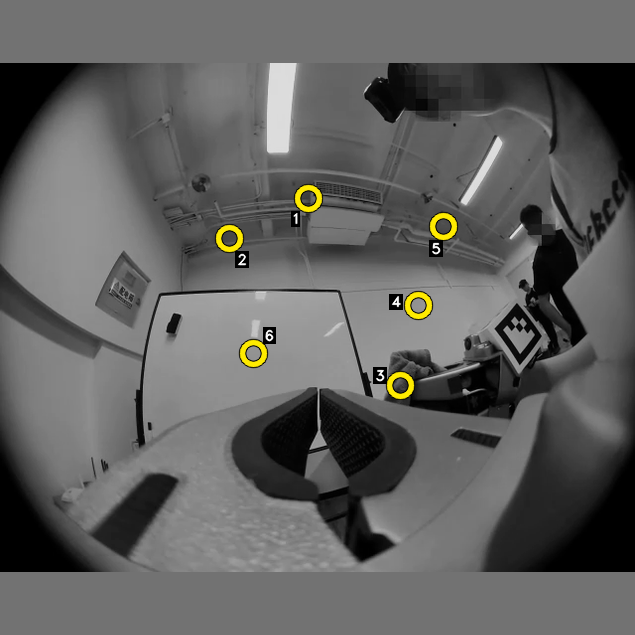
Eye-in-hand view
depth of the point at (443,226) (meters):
2.32
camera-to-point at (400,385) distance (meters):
0.16
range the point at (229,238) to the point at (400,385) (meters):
2.63
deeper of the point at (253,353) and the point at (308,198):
point at (308,198)
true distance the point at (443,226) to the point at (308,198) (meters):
2.85
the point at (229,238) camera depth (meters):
1.97
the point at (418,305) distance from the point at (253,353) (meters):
2.27
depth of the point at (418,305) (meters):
1.99
